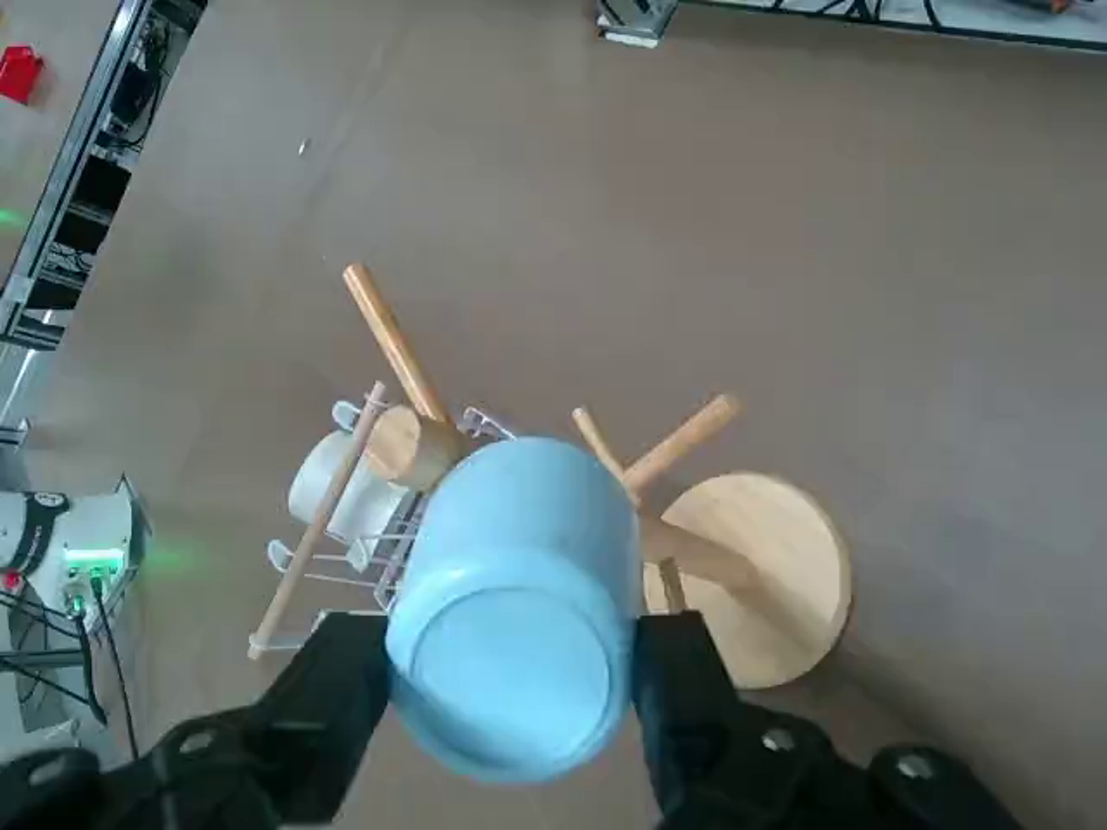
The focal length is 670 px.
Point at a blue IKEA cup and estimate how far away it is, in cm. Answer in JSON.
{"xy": [519, 588], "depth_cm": 11.9}
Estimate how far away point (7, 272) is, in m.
2.062
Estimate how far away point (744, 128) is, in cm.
56.9
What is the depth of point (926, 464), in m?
0.435
